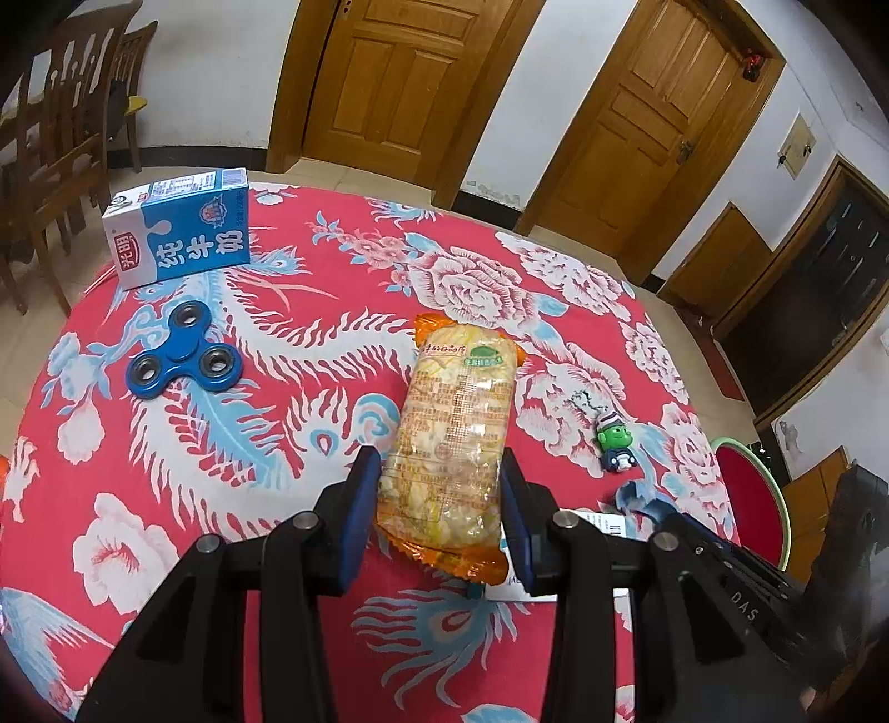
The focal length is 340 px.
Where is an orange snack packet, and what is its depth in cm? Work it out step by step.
Location: (453, 434)
Edges: (392, 441), (502, 453)
Size in the image = sqrt((502 - 392)^2 + (453 - 441)^2) = 111 px
Physical size ≈ 3.9 cm
Distance from the camera = focal length * physical size / size in the image = 340 * 3.9 / 111 = 11.9 cm
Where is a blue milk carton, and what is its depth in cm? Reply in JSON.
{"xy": [181, 224], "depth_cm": 16.0}
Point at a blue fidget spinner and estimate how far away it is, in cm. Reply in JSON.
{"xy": [184, 356], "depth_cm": 14.7}
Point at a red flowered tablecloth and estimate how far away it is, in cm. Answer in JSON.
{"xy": [266, 401], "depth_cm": 16.2}
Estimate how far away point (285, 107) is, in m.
1.129
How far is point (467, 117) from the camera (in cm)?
124.4
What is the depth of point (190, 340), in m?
0.153
